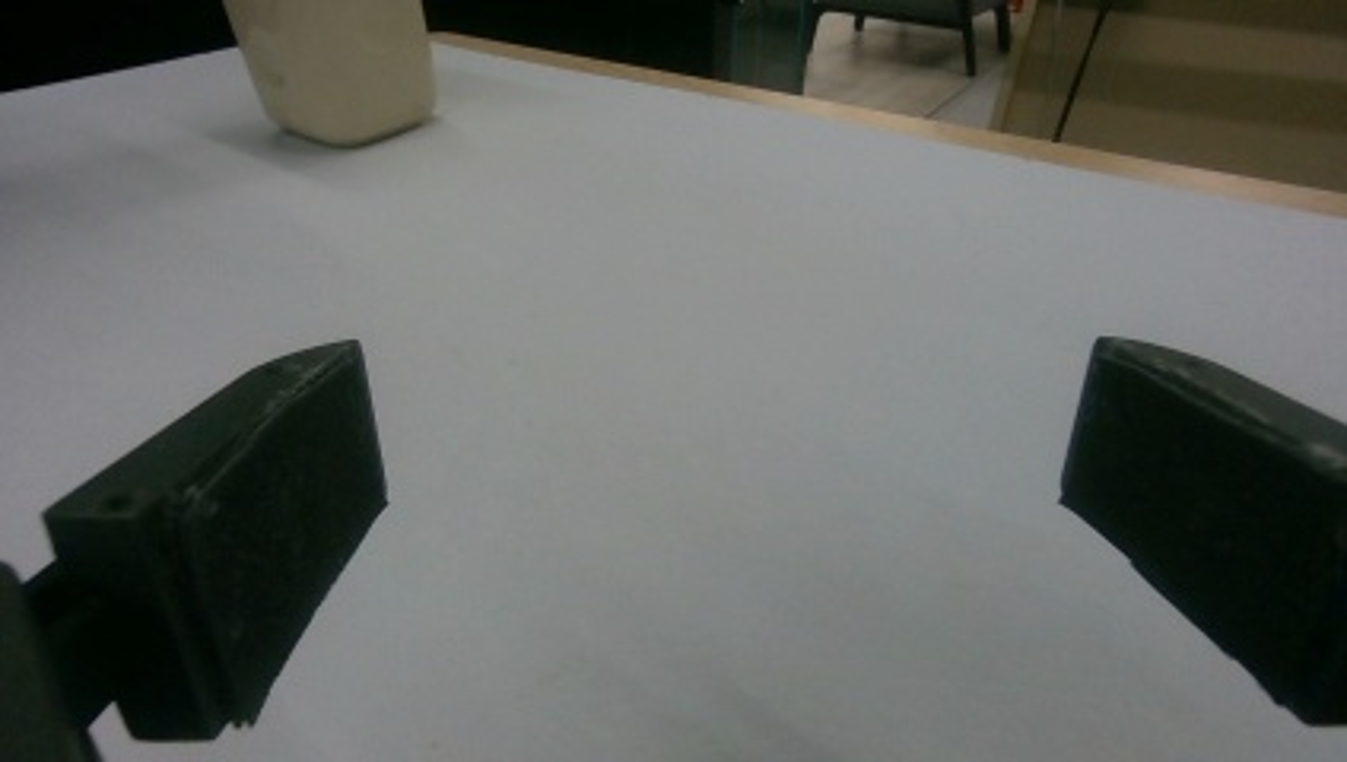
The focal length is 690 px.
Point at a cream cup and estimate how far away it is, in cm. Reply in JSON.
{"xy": [331, 61], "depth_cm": 35.6}
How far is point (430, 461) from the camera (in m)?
0.195
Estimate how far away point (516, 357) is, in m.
0.233
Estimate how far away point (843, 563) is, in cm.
16.5
